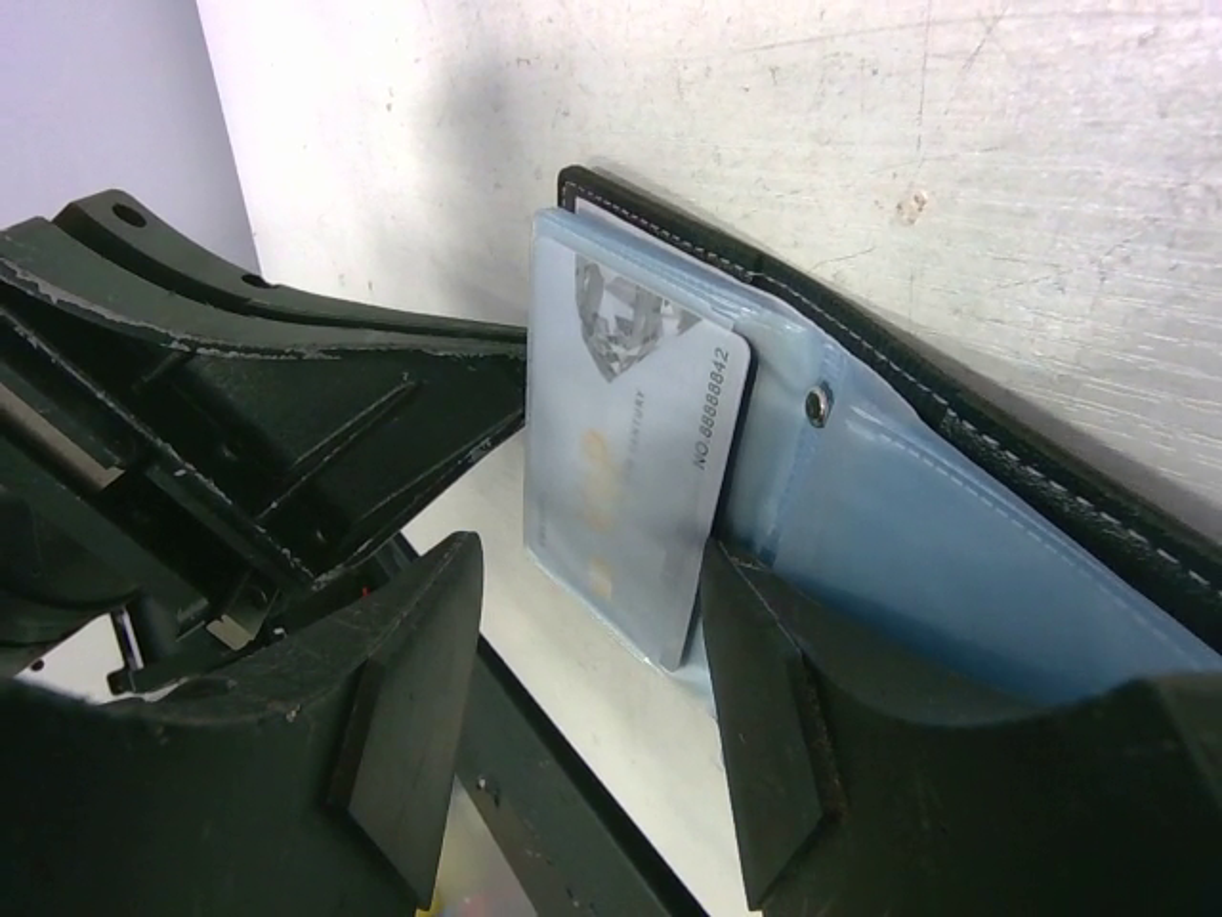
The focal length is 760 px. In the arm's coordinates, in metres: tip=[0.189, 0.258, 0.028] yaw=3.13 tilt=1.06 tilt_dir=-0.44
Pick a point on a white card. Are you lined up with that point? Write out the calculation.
White card: at (638, 381)
Going straight down, the gripper lands at: (654, 528)
Offset right in the image ≈ -0.005 m
Offset up in the image ≈ 0.032 m
Image right, in the arm's axes = (cos(yaw), sin(yaw)) = (cos(3.13), sin(3.13)) = (-1.000, 0.012)
Image up, in the arm's axes = (-sin(yaw), cos(yaw)) = (-0.012, -1.000)
Move = offset right × image right + offset up × image up = -0.005 × (-1.000, 0.012) + 0.032 × (-0.012, -1.000) = (0.005, -0.032) m
Goal = tip + move = (0.189, 0.258) + (0.005, -0.032) = (0.194, 0.226) m
Distance to move = √(0.005² + (-0.032)²) = 0.032 m
Lined up (within 0.02 m)? 0.032 ≥ 0.02, so no
